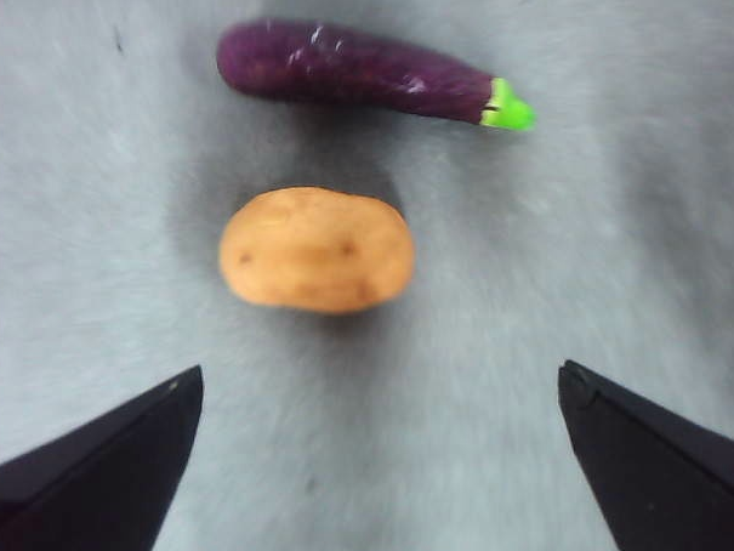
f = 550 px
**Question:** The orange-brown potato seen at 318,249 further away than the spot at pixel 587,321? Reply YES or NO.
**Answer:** NO

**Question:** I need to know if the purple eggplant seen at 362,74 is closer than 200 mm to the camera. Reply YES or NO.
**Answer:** NO

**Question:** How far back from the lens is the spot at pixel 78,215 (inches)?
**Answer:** 12.2

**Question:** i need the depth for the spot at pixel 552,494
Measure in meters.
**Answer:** 0.292

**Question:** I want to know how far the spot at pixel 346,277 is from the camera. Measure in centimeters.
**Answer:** 25.5

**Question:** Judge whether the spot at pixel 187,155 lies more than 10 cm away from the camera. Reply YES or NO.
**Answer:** YES

